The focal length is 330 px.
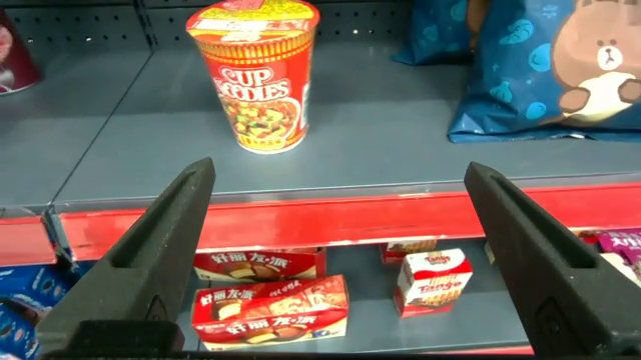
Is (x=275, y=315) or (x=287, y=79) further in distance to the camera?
(x=275, y=315)

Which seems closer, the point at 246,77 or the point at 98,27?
the point at 246,77

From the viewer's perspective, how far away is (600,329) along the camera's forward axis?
2.54 inches

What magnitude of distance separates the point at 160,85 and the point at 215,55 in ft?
0.66

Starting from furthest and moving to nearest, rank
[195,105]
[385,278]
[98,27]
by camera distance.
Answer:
1. [385,278]
2. [98,27]
3. [195,105]

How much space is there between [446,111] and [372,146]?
102 millimetres

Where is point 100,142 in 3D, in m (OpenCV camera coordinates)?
(-0.214, -0.036, 0.315)

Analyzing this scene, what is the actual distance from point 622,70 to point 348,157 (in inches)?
8.98

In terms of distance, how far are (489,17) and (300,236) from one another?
0.26 metres

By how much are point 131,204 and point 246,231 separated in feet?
0.31

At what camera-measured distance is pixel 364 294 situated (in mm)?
636

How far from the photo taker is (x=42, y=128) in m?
0.33

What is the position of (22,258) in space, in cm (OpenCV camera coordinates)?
(-24.4, 6.4, 26.5)

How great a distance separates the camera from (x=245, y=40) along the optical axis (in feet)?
0.74

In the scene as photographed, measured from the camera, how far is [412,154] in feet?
0.97

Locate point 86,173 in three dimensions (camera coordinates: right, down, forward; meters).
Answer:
(-0.205, -0.006, 0.284)

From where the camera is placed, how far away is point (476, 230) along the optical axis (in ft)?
0.91

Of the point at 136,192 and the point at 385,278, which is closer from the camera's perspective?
the point at 136,192

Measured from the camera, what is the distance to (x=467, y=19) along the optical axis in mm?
368

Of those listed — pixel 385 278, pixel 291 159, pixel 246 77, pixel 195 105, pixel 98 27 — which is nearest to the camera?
pixel 246 77

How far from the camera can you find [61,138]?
1.050ft

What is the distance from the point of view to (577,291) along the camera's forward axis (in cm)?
7.1
